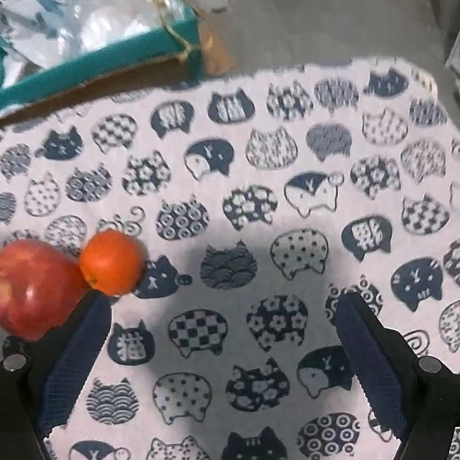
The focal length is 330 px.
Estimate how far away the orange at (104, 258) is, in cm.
21.8
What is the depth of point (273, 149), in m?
0.27
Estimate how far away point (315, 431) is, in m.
0.17
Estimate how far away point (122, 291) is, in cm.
21.3
